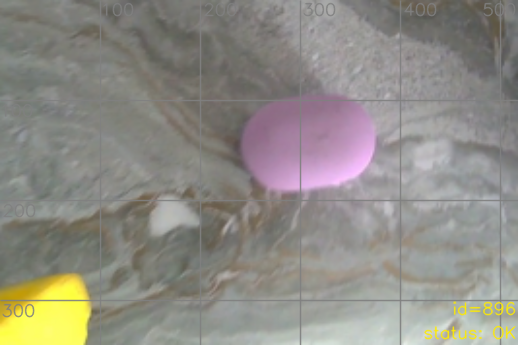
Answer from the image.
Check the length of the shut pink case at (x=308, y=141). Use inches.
about 2.4 in
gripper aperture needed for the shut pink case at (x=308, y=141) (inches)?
about 1.7 in
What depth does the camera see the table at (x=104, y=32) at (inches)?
about 7.8 in
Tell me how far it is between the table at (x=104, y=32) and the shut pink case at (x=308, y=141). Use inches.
about 4.2 in
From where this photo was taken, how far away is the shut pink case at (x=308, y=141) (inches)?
about 7.4 in
